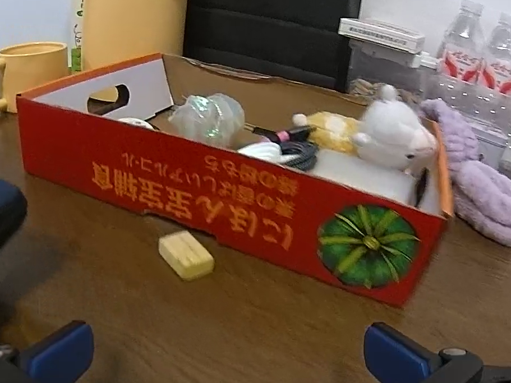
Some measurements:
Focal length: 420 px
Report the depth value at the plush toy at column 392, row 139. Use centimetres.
~29.2cm
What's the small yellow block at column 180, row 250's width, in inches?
~0.9in
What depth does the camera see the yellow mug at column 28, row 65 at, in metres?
~0.431m
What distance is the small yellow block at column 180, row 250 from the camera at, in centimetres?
~25.5cm
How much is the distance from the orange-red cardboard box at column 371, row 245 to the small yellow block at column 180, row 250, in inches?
~4.5in
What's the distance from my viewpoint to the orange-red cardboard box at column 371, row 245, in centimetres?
~23.5cm
